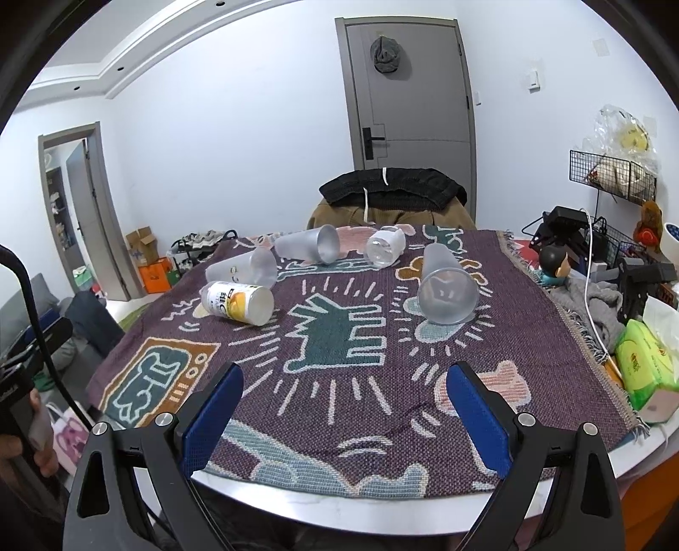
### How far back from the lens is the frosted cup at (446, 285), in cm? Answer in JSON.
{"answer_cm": 32.9}

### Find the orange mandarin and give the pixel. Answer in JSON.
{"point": null}

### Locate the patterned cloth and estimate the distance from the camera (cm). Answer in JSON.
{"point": [340, 381], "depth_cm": 29.1}

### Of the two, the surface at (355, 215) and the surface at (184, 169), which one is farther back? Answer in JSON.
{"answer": "surface at (184, 169)"}

